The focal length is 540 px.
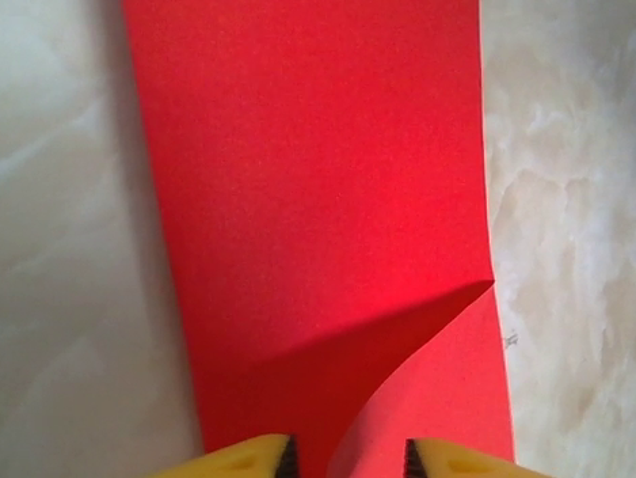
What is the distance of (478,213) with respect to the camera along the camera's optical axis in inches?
5.86

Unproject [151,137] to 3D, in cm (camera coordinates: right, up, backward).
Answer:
(-2.8, 1.7, -9.2)

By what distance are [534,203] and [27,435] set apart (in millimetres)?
152

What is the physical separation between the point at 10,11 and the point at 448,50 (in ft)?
0.331

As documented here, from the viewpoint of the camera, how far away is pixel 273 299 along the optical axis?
106 mm

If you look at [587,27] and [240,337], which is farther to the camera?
[587,27]

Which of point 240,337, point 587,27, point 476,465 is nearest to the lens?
point 476,465

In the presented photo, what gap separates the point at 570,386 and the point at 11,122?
0.186 meters

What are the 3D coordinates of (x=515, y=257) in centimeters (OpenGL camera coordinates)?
(6.2, -0.6, -16.4)

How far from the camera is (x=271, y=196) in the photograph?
0.348ft

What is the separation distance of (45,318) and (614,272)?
20.7 cm

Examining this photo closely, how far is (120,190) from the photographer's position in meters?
0.090

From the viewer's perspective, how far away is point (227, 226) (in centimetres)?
10.0

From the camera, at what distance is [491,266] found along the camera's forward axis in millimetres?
153

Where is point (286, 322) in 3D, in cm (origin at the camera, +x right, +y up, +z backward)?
(-0.6, -1.7, -10.8)

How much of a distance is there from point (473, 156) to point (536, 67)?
1.92 inches

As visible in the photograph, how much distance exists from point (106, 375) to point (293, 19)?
0.077 meters

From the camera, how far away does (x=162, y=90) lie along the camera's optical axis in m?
0.094

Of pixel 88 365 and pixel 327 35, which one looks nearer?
pixel 88 365

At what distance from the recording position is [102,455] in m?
0.087

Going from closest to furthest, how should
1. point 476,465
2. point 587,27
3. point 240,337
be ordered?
point 476,465 → point 240,337 → point 587,27

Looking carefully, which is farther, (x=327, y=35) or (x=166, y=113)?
(x=327, y=35)

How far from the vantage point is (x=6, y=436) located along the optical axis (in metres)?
0.079
